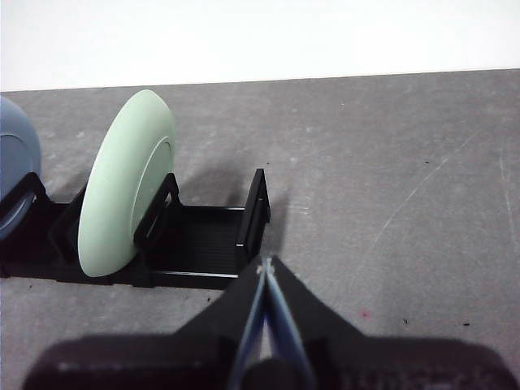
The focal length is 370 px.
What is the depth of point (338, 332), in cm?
8.0
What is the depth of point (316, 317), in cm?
8.6
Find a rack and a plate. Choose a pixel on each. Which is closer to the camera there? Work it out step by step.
Rack: pixel (197, 247), depth ≈ 44.0 cm
Plate: pixel (134, 158), depth ≈ 31.4 cm
Comparison: 31.4 < 44.0
Answer: plate
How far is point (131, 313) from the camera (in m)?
0.39
